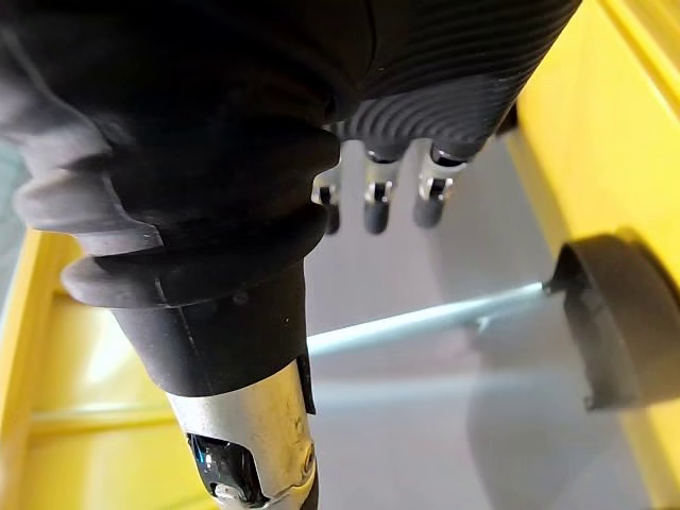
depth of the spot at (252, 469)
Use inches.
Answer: roughly 3.3 inches
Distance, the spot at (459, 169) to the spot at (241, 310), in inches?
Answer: roughly 5.0 inches
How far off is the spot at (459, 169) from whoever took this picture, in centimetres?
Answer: roughly 15.1 centimetres
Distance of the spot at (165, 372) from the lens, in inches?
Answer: roughly 2.9 inches
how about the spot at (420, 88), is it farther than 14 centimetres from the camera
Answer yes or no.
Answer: no
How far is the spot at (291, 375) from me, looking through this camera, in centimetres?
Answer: roughly 8.3 centimetres
